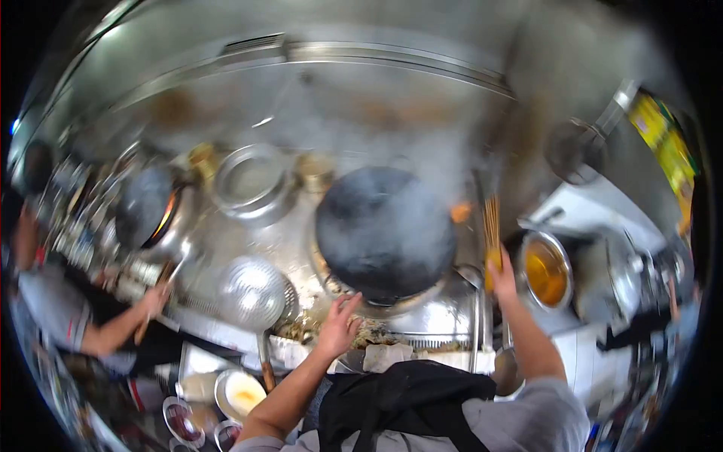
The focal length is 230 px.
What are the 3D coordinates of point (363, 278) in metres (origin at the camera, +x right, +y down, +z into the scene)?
(0.021, 0.143, 0.658)

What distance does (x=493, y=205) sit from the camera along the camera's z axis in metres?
0.571

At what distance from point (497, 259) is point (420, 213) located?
0.253 metres

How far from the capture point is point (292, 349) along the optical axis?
0.641 meters

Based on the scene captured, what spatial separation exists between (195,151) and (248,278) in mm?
776

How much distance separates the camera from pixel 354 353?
0.651 metres

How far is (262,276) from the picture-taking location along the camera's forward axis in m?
0.746

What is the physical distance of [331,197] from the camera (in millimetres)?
704

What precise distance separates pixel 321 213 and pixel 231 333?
524 millimetres

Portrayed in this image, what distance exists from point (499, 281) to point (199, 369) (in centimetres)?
102.7

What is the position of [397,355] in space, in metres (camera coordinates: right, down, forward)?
(0.124, 0.388, 0.623)

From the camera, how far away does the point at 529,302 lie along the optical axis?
561 millimetres

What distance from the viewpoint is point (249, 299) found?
0.720m

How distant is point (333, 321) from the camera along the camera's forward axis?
474 millimetres

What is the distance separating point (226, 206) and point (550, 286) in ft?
4.375

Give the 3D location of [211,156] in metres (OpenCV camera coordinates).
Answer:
(-0.695, -0.349, 0.912)

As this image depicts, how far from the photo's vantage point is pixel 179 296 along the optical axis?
28.96 inches

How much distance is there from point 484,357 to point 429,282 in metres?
0.389
